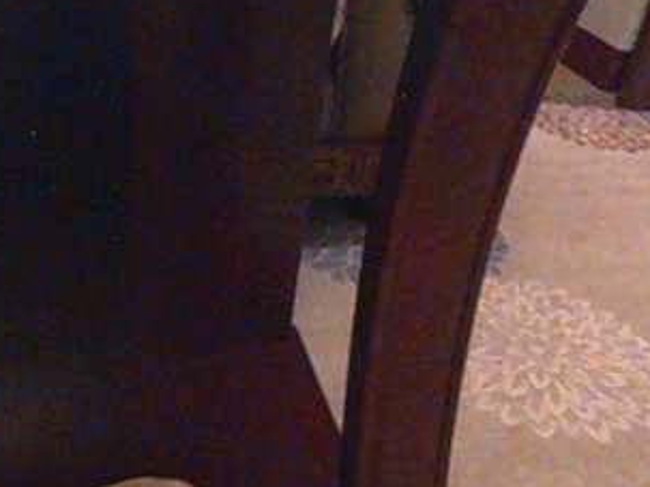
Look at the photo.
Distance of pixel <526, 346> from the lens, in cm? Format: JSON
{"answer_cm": 109.6}
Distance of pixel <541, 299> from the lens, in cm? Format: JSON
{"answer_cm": 119.4}
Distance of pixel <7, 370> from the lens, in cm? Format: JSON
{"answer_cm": 78.3}
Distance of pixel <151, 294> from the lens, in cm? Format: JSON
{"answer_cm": 82.1}
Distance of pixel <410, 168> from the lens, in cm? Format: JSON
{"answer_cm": 44.4}
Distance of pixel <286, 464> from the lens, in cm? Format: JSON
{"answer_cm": 77.4}
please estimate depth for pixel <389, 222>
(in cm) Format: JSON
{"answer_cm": 46.1}
